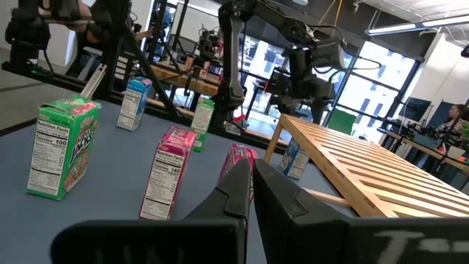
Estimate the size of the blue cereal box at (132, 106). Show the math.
Actual size ≈ 12.7 cm
Endpoints: (125, 128), (142, 77)
Apparent size = sqrt((142 - 125)^2 + (128 - 77)^2) = 54 px
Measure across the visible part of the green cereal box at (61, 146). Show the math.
Actual size ≈ 13.3 cm
Endpoints: (50, 198), (72, 96)
Apparent size = sqrt((72 - 50)^2 + (198 - 96)^2) = 104 px
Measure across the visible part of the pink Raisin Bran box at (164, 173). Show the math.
Actual size ≈ 3.9 cm
Endpoints: (151, 169), (181, 179)
Apparent size = sqrt((181 - 151)^2 + (179 - 169)^2) = 32 px
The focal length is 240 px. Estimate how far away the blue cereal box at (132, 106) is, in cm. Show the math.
Depth = focal length * actual size / apparent size = 240 * 12.7 / 54 = 56.4 cm
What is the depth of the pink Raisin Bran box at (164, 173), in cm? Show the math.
Depth = focal length * actual size / apparent size = 240 * 3.9 / 32 = 29.2 cm
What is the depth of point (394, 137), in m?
3.362
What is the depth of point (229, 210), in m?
0.063
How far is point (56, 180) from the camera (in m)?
0.294
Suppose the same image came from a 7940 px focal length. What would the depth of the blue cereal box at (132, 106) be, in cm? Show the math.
Depth = focal length * actual size / apparent size = 7940 * 12.7 / 54 = 1867.4 cm
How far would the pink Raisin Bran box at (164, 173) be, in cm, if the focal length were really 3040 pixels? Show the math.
Depth = focal length * actual size / apparent size = 3040 * 3.9 / 32 = 370.5 cm
